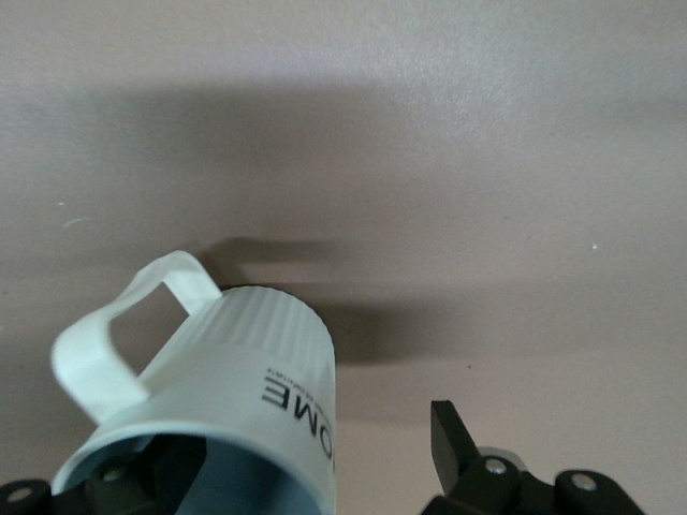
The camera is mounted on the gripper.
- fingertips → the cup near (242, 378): 4.8 cm
